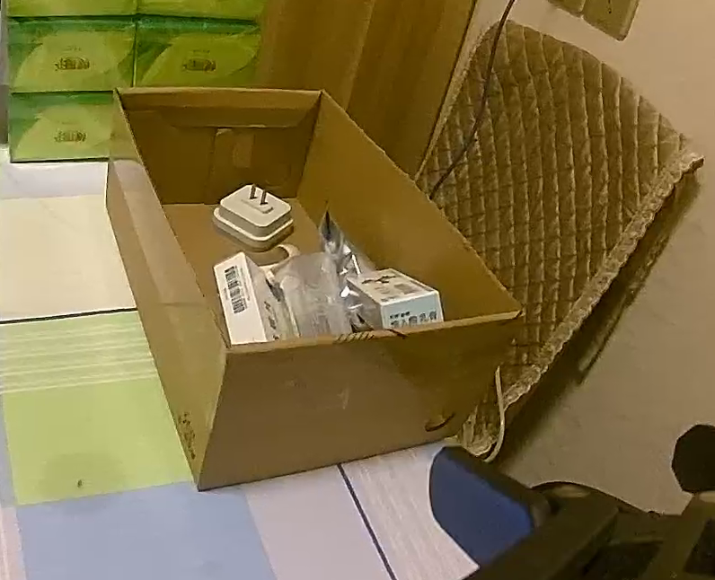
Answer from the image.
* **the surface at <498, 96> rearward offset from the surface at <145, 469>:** 0.560 m
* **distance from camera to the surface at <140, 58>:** 0.622 m
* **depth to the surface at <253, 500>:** 0.418 m
